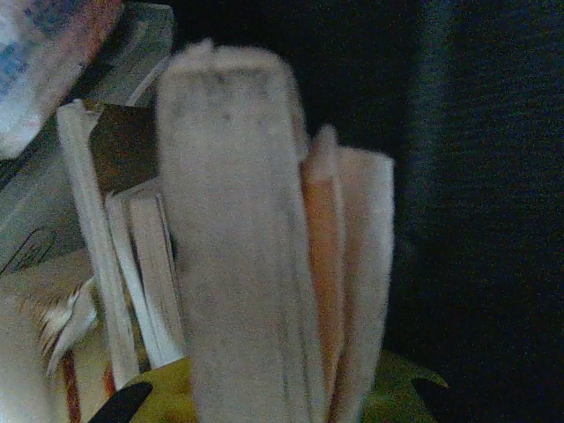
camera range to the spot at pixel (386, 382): 7.1cm.
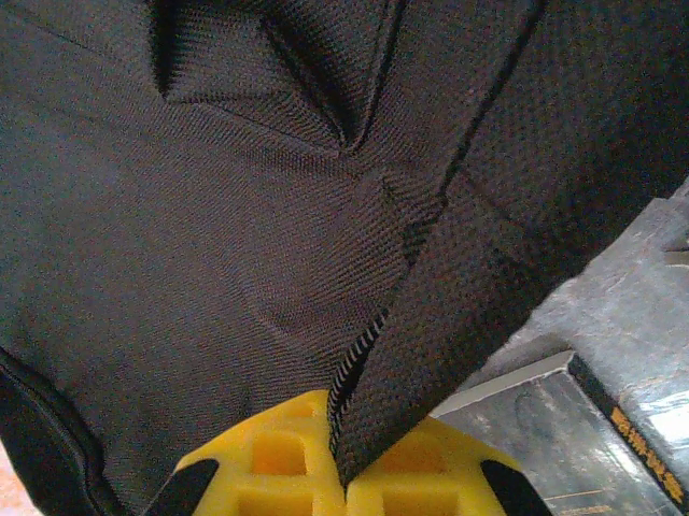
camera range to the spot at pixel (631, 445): 15.9cm.
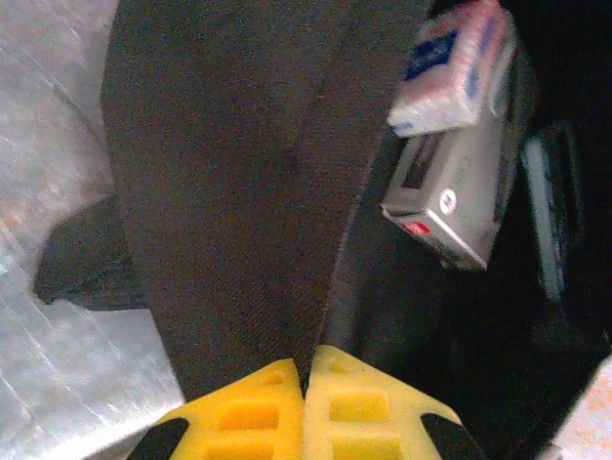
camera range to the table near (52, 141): 15.0cm.
